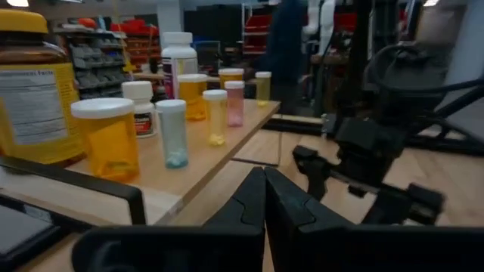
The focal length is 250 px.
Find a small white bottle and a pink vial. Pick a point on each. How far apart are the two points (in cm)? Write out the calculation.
Small white bottle: pixel (137, 89), depth ≈ 28.9 cm
Pink vial: pixel (234, 86), depth ≈ 33.0 cm
Gap in the image plane ≈ 11.5 cm
Depth gap = 33.0 − 28.9 = 4.1 cm
Straight-line distance = √(gap in the image plane² + depth gap²) = √(11.5² + 4.1²) = 12.2 cm
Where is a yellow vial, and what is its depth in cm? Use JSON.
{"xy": [103, 114], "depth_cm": 18.1}
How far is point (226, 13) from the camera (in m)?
4.776
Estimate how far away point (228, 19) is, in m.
4.802
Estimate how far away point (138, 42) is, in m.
3.943
